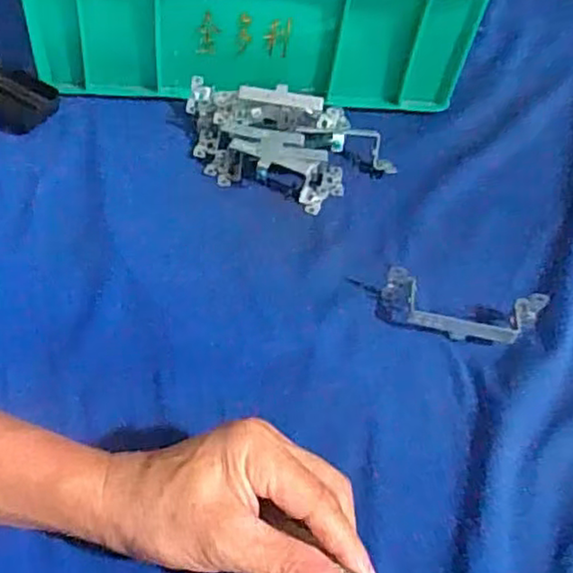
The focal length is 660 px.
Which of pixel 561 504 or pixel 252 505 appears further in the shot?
pixel 561 504

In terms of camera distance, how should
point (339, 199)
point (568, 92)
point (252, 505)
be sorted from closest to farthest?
point (252, 505) → point (339, 199) → point (568, 92)

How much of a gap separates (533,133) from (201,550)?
505mm

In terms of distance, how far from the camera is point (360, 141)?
58.0 cm

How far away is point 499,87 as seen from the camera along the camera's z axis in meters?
0.680

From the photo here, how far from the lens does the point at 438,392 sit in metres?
0.451

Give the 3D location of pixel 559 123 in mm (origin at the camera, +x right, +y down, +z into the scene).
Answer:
(251, -152, 659)

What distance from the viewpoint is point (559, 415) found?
445mm

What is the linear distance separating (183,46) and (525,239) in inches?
13.08

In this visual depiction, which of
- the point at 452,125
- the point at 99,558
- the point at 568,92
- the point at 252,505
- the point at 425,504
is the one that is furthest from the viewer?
the point at 568,92

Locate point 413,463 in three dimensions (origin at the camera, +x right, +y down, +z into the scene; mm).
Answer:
(76, 108, 418)

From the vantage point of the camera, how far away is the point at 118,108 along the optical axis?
0.609 m

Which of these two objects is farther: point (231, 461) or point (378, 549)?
point (378, 549)

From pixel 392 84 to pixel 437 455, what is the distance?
36.3 centimetres

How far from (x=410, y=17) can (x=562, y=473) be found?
38.4 cm

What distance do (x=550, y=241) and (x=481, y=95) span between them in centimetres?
19.0

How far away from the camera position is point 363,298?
1.625ft

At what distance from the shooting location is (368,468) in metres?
0.414

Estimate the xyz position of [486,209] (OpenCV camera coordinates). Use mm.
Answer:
(161, -63, 570)

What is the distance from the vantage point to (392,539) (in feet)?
1.262

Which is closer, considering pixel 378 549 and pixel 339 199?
pixel 378 549

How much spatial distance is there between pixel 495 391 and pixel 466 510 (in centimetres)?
8.7

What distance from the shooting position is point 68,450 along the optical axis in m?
0.326
